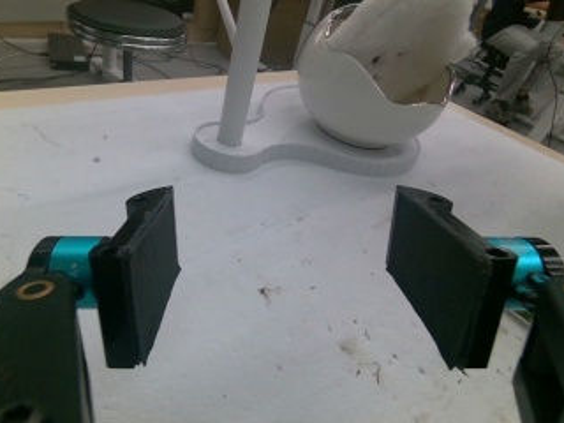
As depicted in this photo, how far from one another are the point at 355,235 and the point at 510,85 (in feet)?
11.238

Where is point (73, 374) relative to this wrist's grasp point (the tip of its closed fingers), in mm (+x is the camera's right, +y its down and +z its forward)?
(-27, 14, -66)

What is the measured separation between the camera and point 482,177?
41.5cm

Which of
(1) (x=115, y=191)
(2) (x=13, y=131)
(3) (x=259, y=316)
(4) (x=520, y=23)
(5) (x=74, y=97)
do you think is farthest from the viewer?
(4) (x=520, y=23)

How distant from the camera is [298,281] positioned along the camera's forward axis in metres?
0.226

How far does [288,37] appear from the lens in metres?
2.526

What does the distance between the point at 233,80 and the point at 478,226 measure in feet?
0.760

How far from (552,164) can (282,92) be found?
0.354m

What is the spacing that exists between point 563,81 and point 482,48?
779 mm

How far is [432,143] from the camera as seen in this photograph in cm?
45.6

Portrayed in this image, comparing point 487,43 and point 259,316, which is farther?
point 487,43

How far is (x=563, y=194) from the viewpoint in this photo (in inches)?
17.07

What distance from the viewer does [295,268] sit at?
0.765 feet

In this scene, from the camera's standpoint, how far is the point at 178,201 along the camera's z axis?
0.254m

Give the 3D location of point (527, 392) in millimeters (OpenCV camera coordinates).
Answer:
(45, 34, 74)

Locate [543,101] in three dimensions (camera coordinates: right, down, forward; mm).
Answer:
(2027, -857, 3135)

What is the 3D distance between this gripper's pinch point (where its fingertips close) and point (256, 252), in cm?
12.4

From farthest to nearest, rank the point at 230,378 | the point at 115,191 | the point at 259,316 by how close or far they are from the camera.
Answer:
the point at 115,191 → the point at 259,316 → the point at 230,378

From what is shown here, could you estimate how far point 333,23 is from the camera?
0.339 m

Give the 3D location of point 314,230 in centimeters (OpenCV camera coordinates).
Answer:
(2.2, 1.3, 26.8)

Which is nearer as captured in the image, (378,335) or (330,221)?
(378,335)

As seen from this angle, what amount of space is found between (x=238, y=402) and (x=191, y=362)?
2.7cm

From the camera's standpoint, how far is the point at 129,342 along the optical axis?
0.074 metres

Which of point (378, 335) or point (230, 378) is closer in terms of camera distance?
point (230, 378)

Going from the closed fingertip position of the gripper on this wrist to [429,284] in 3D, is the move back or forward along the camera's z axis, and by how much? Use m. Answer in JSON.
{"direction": "back", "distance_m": 0.019}

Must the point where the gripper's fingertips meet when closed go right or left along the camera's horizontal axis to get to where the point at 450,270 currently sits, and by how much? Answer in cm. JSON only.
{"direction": "right", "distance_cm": 3.6}

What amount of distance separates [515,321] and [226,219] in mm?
193
